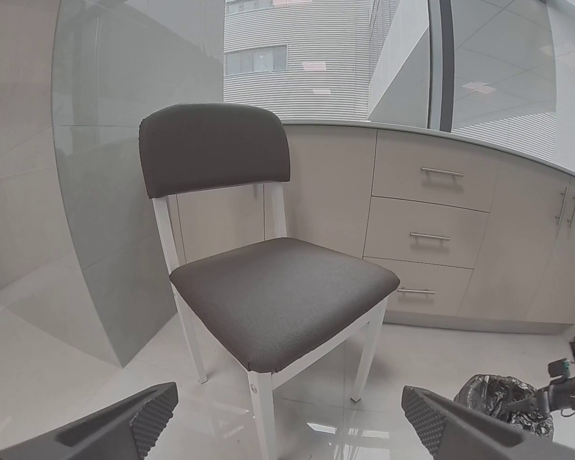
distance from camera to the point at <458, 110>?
Approx. 103.4 centimeters
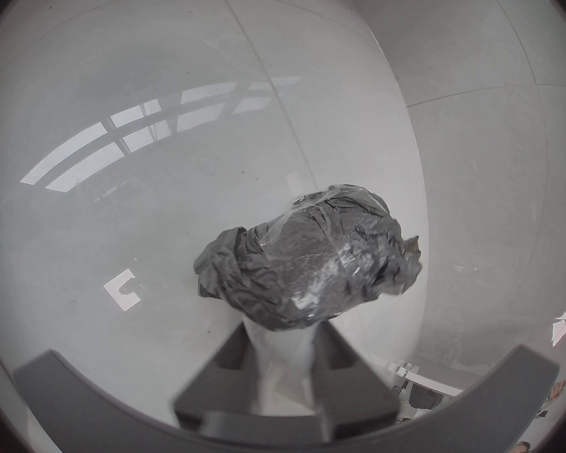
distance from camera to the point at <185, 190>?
Approx. 9.4 centimeters
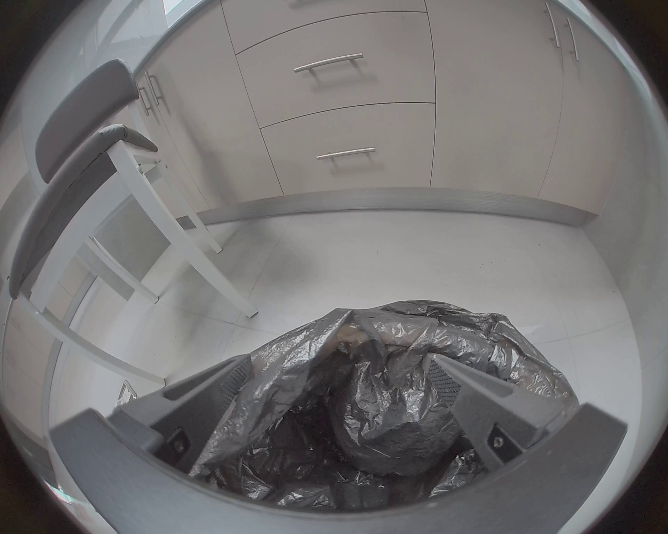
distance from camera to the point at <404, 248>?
Approx. 46.8 centimeters
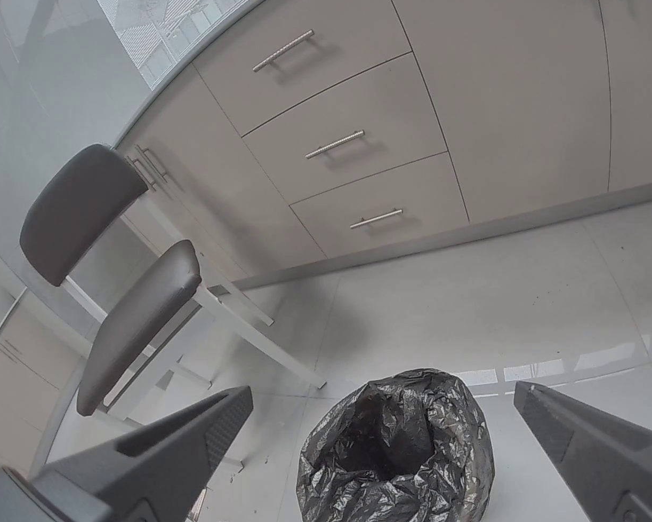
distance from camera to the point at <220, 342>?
Approx. 111.4 centimeters
